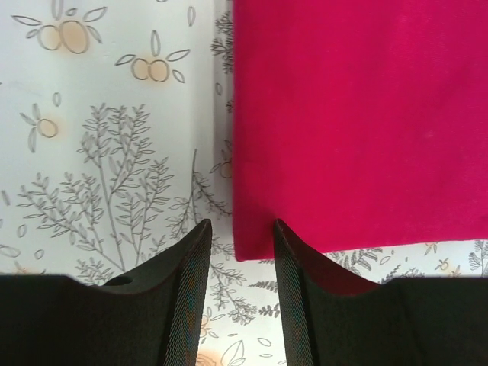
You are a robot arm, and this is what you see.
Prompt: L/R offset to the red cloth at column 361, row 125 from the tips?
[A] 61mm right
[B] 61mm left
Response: [A]

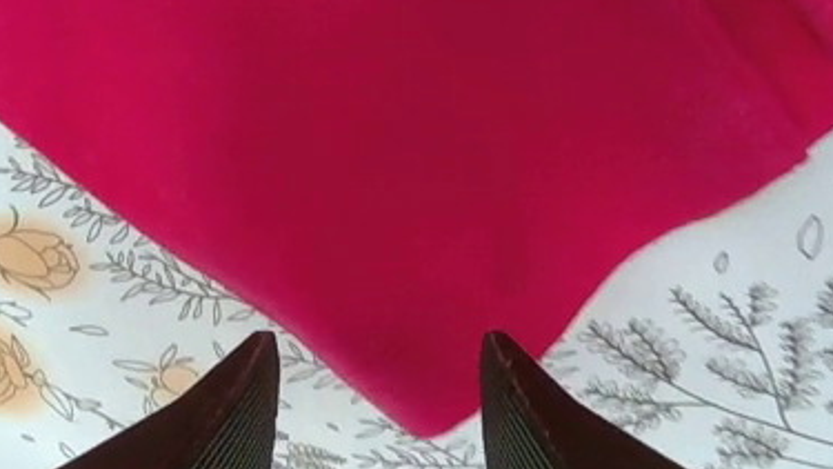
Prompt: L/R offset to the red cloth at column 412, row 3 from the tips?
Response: 6mm right

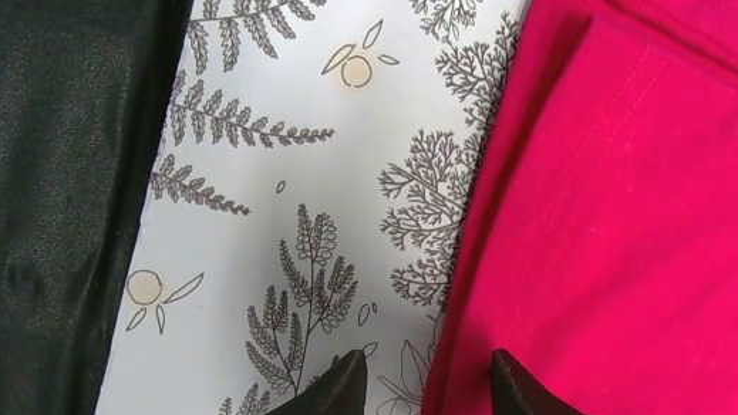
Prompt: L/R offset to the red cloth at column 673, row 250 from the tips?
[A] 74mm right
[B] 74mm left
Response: [A]

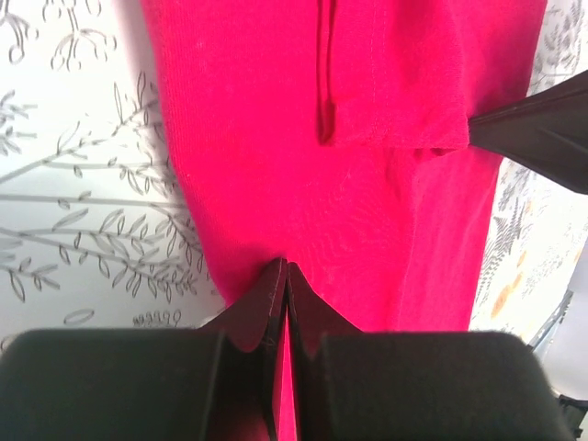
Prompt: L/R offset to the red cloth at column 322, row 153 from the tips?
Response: 15mm right

